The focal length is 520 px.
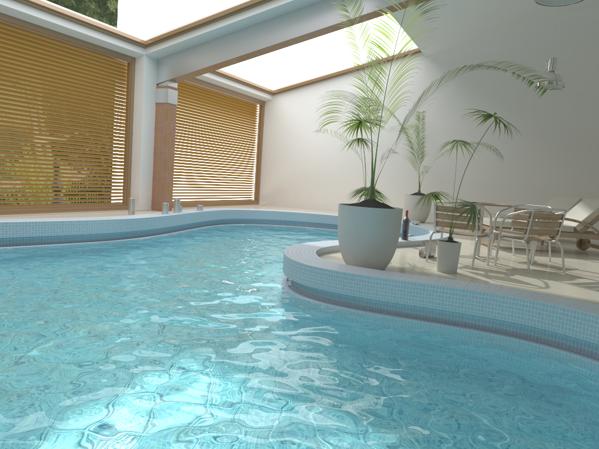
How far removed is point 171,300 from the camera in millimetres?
4558

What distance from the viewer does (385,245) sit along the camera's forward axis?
511 centimetres

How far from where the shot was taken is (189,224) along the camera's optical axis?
10.1 m

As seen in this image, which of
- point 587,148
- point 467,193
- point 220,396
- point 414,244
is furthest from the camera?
point 467,193

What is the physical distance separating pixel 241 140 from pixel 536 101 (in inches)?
299

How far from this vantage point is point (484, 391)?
2972 millimetres

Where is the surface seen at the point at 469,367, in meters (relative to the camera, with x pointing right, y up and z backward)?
(1.10, -0.93, -3.36)

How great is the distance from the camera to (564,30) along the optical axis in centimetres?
1179

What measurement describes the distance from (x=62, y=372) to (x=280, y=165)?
12412mm

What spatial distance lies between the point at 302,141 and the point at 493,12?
5.91m

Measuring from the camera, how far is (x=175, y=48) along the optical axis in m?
10.0

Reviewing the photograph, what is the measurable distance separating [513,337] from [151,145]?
329 inches

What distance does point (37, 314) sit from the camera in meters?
3.87

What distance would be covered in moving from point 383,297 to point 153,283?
2274 millimetres

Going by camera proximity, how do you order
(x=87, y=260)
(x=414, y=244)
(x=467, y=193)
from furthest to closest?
1. (x=467, y=193)
2. (x=414, y=244)
3. (x=87, y=260)

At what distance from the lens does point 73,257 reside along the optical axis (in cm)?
627

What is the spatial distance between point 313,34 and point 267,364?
289 inches

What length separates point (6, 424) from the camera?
7.38ft

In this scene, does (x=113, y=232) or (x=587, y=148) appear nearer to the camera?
(x=113, y=232)

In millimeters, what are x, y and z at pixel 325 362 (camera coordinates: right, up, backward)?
(165, -871, -3278)

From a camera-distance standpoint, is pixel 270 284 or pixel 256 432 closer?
pixel 256 432

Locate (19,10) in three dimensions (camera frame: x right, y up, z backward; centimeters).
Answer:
(-415, 316, -768)

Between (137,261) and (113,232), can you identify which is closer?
(137,261)
